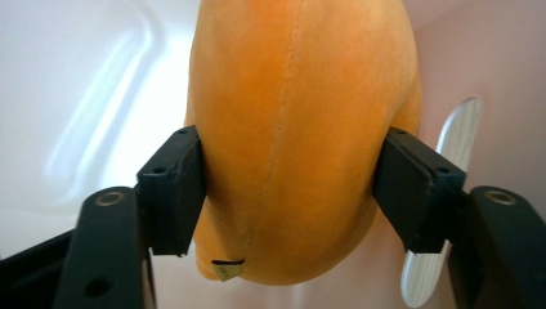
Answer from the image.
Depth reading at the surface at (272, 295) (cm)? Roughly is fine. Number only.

20

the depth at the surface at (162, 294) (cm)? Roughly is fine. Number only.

20

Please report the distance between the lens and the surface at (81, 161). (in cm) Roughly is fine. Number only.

22

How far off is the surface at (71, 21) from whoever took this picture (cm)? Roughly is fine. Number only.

19

